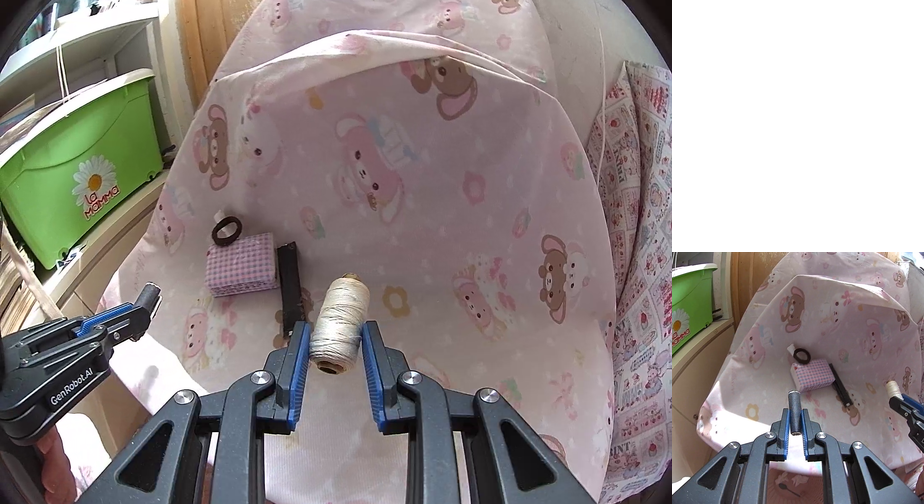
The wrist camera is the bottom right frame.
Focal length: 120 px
**Need depth of the pink checked packet near x=811, y=376 from the camera. (in millimetres) Answer in JSON.**
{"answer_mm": 214}

**Looking at this photo, what's the depth of the dark grey cone-shaped spool near x=795, y=411? (in millimetres) Answer in JSON.**
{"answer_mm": 117}

**If I'm looking through this camera, how far away is the black flat stick near x=840, y=386? (in millimetres) Answer in JSON.**
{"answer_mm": 230}

**What's the depth of the pink bear-print cloth near x=862, y=344 in this frame? (in millimetres) Answer in JSON.**
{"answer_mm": 219}

